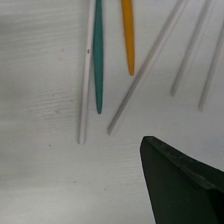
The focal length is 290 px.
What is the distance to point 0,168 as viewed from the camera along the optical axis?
28.7cm

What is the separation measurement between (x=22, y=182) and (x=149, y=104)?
0.16 metres

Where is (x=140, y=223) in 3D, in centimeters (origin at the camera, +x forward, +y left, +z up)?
(34.8, -3.3, -13.3)

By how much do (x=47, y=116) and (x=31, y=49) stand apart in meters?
0.07

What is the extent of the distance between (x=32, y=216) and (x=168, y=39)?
0.24 meters

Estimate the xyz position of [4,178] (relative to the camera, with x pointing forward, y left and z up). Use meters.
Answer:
(0.294, 0.115, -0.072)

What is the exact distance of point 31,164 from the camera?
0.952 feet

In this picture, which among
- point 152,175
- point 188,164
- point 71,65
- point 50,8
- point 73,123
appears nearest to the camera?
point 188,164

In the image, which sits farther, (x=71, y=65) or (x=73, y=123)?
(x=73, y=123)

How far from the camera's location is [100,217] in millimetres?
336

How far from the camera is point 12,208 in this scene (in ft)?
1.03

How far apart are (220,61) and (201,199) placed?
0.21 meters

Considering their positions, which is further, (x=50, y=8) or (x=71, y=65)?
(x=71, y=65)

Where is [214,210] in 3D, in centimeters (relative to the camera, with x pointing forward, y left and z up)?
(8.0, -2.7, -2.6)

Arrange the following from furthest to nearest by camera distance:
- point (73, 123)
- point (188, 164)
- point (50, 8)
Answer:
point (73, 123), point (50, 8), point (188, 164)

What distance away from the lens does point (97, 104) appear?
269 millimetres

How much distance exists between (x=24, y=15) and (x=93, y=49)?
6.3cm

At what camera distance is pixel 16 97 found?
0.25m

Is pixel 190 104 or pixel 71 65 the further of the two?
pixel 190 104

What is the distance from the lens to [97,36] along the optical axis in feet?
0.78

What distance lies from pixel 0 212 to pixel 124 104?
191mm

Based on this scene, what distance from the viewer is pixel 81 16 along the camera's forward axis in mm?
231

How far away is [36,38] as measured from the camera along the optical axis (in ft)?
0.77
